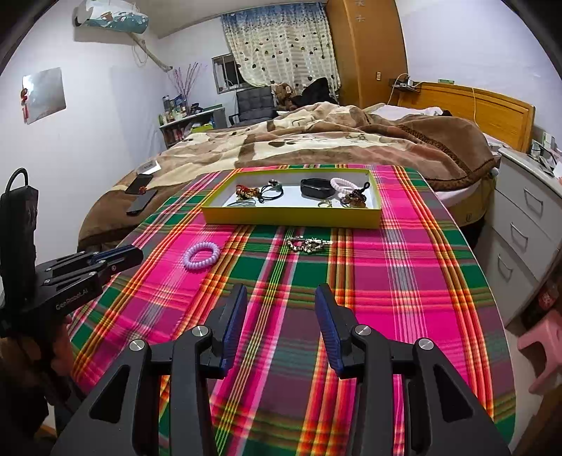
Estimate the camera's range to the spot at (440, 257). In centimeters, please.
21.8 cm

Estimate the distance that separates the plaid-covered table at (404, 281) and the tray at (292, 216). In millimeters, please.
174 mm

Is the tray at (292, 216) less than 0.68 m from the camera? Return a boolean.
true

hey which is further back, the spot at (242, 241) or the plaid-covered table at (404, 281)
the spot at (242, 241)

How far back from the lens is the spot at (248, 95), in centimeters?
222.0 cm

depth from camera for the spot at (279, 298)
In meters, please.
0.217 m

